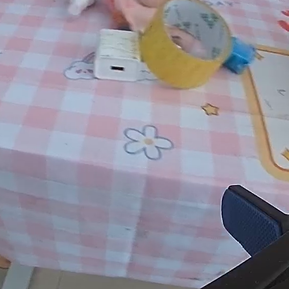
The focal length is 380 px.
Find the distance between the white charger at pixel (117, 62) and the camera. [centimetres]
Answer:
around 35.5 centimetres
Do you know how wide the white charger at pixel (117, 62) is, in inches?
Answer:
around 1.6 inches
